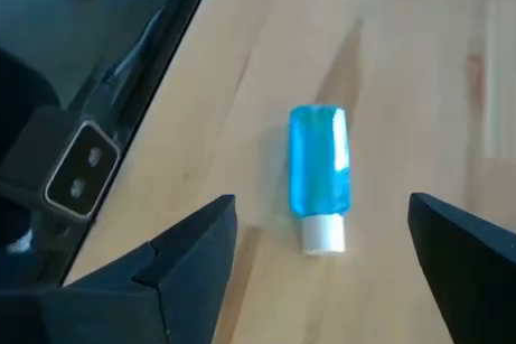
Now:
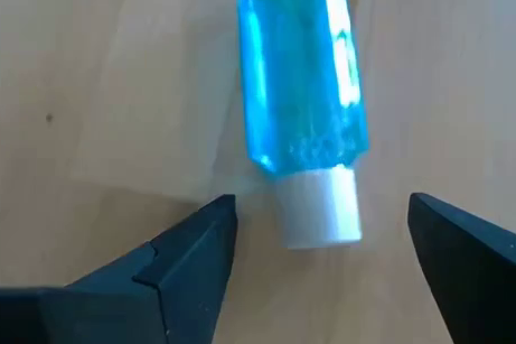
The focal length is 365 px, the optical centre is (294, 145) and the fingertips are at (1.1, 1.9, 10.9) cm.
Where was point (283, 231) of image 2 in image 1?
[301, 246]
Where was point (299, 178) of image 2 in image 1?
[314, 218]
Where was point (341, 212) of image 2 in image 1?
[334, 237]
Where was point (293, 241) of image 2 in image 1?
[306, 251]
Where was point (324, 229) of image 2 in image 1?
[323, 245]
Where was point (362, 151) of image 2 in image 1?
[348, 208]
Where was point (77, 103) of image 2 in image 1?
[201, 169]
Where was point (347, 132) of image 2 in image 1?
[341, 198]
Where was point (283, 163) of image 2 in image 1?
[306, 210]
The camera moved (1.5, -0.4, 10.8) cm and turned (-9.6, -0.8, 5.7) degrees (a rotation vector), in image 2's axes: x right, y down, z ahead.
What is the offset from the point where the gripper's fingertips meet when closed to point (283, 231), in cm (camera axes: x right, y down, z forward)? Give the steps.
Same point in image 1: (301, 246)
Lens distortion: small
Without the rotation = (301, 246) rotated by (9.6, 0.8, -5.7) degrees = (313, 181)
Shift in y = 181 - 231 = -50 px
Pixels from centre = 181 - 145 = 36 px
Depth = (focal length × move down - pixels from centre × move ahead) / shift = (365 × (-0.4) - 36 × 10.8) / (-50) = (-146 - 388.8) / (-50) = -534.8 / (-50) = 10.7 cm
Right of the camera = (x - centre x) × depth / focal length = (283 - 294) × 10.7 / 365 = -0.3 cm
Down from the camera = (y - centre y) × depth / focal length = (231 - 145) × 10.7 / 365 = 2.5 cm
From the fingertips = (right, down, depth) - fingertips = (-0.3, 2.5, 10.7) - (1.1, 1.9, 10.9) = (-1.4, 0.6, -0.2) cm
Is that point where the fingertips would close? yes
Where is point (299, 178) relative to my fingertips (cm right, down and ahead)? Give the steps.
Same point in image 1: (314, 218)
Lens distortion: small
Without the rotation = (314, 218) rotated by (9.6, 0.8, -5.7) degrees = (323, 153)
Shift in y = 153 - 178 = -25 px
Pixels from centre = 153 - 145 = 8 px
Depth = (focal length × move down - pixels from centre × move ahead) / shift = (365 × (-0.4) - 8 × 10.8) / (-25) = (-146 - 86.4) / (-25) = -232.4 / (-25) = 9.3 cm
Right of the camera = (x - centre x) × depth / focal length = (299 - 294) × 9.3 / 365 = 0.1 cm
Down from the camera = (y - centre y) × depth / focal length = (178 - 145) × 9.3 / 365 = 0.8 cm
From the fingertips = (right, down, depth) - fingertips = (0.1, 0.8, 9.3) - (1.1, 1.9, 10.9) = (-1.0, -1.1, -1.6) cm
Is that point where the fingertips would close? maybe
